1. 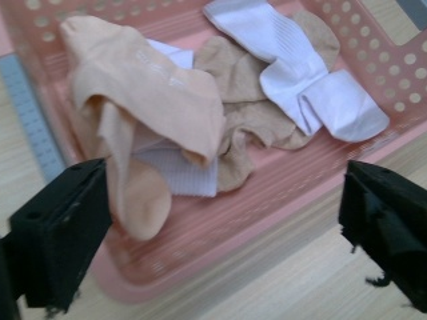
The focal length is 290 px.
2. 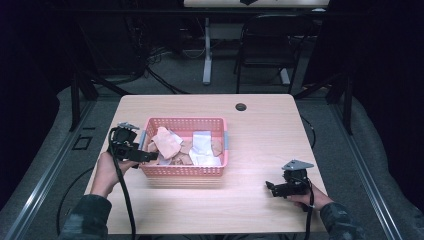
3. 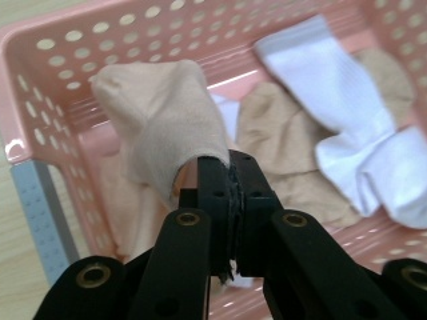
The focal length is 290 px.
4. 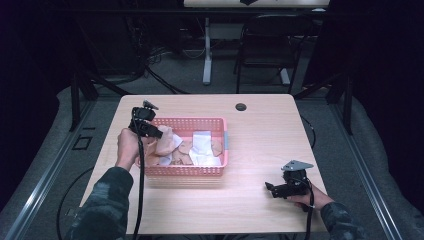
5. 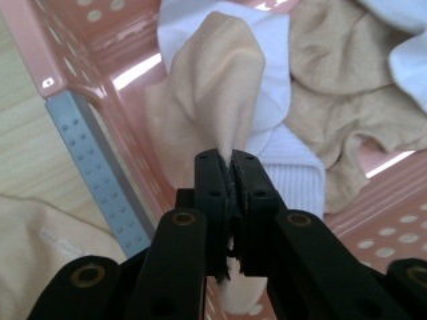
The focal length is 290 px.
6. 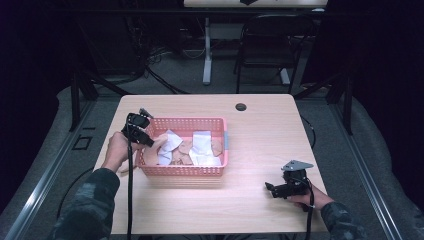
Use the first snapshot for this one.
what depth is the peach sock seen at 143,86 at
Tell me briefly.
Roughly 19.5 cm from the viewpoint.
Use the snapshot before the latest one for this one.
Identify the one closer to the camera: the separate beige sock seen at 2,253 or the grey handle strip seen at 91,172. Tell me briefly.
The grey handle strip, I think.
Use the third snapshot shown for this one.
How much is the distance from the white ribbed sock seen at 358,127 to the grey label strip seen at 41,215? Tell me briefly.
About 21.1 cm.
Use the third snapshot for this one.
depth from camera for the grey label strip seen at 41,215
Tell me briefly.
Maybe 12.1 cm.
